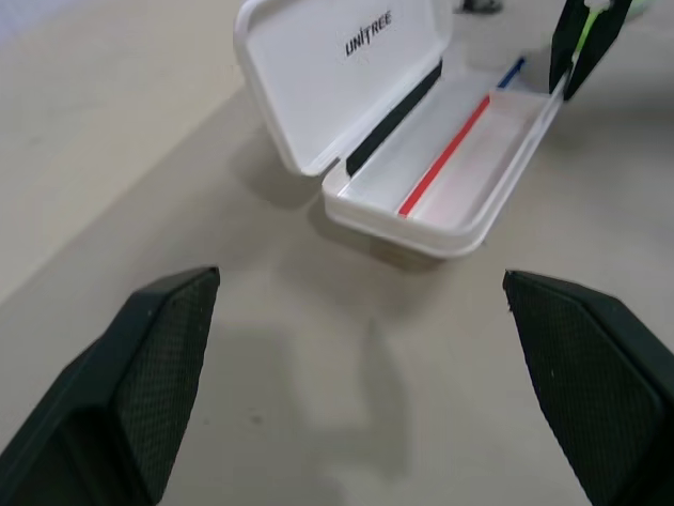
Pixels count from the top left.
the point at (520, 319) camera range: 0.096 meters
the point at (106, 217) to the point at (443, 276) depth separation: 0.069 meters
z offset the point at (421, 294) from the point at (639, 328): 0.135 meters
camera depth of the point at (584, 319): 0.072 meters
